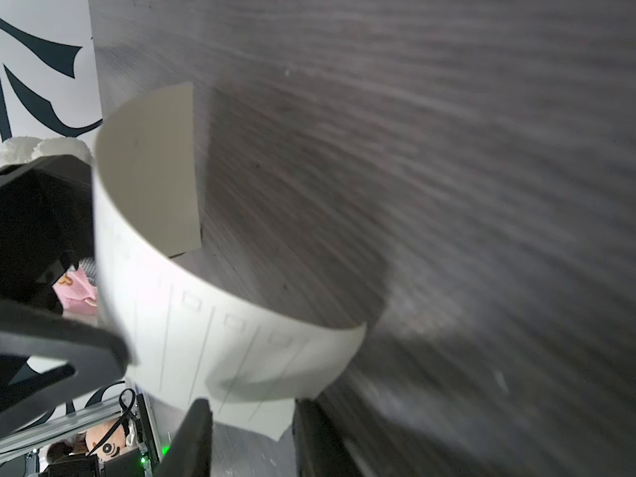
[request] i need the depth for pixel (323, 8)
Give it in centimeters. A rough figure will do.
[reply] Looks like 6 centimeters.
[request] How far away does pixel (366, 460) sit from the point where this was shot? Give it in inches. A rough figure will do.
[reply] Approximately 3 inches.
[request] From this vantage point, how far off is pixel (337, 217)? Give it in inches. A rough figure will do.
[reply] 3 inches from the camera.
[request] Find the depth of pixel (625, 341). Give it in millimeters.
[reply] Somewhere near 42 millimeters.
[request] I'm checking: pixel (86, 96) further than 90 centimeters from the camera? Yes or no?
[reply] no
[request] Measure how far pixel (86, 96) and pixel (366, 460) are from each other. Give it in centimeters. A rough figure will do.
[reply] Somewhere around 59 centimeters.
